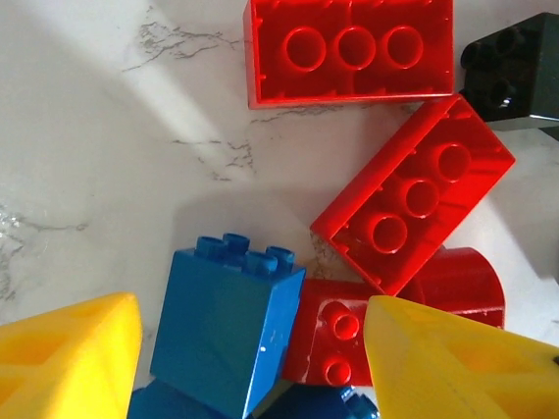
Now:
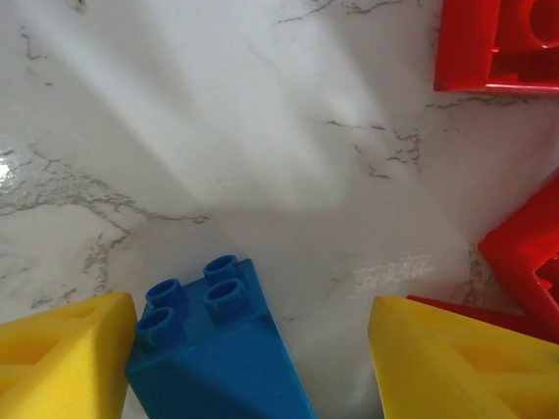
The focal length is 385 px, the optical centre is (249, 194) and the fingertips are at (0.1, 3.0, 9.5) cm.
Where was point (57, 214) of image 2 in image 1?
out of view
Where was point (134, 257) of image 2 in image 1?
[31, 262]
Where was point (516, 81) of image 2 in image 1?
[285, 97]
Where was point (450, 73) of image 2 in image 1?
[250, 95]
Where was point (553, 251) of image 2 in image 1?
[344, 221]
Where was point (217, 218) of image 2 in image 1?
[95, 224]
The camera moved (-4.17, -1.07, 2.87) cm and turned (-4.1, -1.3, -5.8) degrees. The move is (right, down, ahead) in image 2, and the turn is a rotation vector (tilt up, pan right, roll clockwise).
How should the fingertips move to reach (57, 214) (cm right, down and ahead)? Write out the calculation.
In image 1: out of view, so can't triangulate
Depth by eye ~ 9.9 cm
Right of the camera = (x - centre x) * depth / focal length = (57 - 249) * 9.9 / 385 = -4.9 cm
Down from the camera = (y - centre y) * depth / focal length = (214 - 194) * 9.9 / 385 = 0.5 cm
Offset = (right, down, depth) - fingertips = (-4.9, 0.5, 9.9) - (0.1, 3.0, 9.5) = (-5.0, -2.5, 0.4) cm
Between the fingers? no
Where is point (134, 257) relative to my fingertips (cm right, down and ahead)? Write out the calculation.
In image 1: (31, 262)
Lens distortion: small
Corrected for the turn = (31, 262) rotated by (4.1, 1.3, 5.8) degrees = (40, 212)
Disparity in x = 40 - 134 = -94 px
Pixels from centre = 40 - 249 = -209 px
Depth = (focal length * move right - pixels from centre * move ahead) / disparity = (385 * (-4.17) - (-209) * 2.87) / (-94) = (-1605.45 - (-599.83)) / (-94) = -1005.62 / (-94) = 10.7 cm
Right of the camera = (x - centre x) * depth / focal length = (134 - 249) * 10.7 / 385 = -3.2 cm
Down from the camera = (y - centre y) * depth / focal length = (257 - 194) * 10.7 / 385 = 1.8 cm
Offset = (right, down, depth) - fingertips = (-3.2, 1.8, 10.7) - (0.1, 3.0, 9.5) = (-3.3, -1.2, 1.2) cm
Between the fingers? no
